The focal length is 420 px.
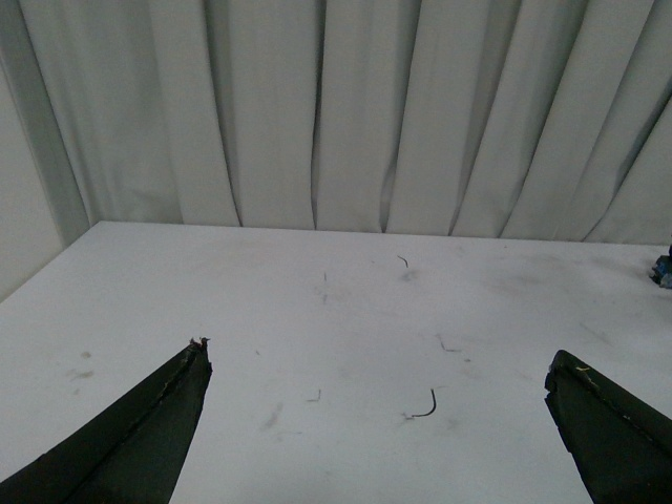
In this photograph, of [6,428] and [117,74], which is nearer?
[6,428]

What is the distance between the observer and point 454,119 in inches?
22.28

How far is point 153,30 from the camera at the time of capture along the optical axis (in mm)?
508

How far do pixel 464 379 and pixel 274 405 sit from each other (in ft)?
0.645

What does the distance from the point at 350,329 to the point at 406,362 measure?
80 mm

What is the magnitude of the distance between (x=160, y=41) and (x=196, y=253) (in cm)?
28.4

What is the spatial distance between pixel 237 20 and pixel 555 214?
53.9cm

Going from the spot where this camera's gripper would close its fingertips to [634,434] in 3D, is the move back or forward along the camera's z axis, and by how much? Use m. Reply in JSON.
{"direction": "back", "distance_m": 0.027}

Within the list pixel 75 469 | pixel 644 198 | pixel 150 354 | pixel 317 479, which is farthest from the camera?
pixel 644 198

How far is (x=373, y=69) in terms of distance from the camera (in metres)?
0.530

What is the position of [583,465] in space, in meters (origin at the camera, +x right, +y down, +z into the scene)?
(0.052, 0.044, 0.088)

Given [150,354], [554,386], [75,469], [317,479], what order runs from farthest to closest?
[150,354]
[317,479]
[554,386]
[75,469]

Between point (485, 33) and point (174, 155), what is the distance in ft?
1.473

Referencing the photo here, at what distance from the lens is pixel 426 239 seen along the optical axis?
2.260ft

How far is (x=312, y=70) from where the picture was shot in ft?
1.757

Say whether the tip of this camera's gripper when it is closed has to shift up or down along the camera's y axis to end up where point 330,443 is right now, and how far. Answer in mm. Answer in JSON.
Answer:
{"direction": "down", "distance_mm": 141}

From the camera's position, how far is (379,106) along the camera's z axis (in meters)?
0.561

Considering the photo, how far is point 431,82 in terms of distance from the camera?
536mm

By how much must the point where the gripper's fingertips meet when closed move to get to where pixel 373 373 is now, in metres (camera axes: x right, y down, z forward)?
(0.029, 0.099, 0.335)

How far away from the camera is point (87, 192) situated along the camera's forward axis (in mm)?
663

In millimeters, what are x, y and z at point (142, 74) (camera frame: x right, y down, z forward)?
(-260, -246, 555)

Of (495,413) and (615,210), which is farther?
(615,210)

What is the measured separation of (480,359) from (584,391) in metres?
0.398

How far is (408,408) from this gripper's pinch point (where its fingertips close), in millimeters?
327

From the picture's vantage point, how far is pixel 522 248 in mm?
681

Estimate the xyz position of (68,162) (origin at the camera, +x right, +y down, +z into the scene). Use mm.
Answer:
(-406, -145, 628)

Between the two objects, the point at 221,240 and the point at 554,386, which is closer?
the point at 554,386
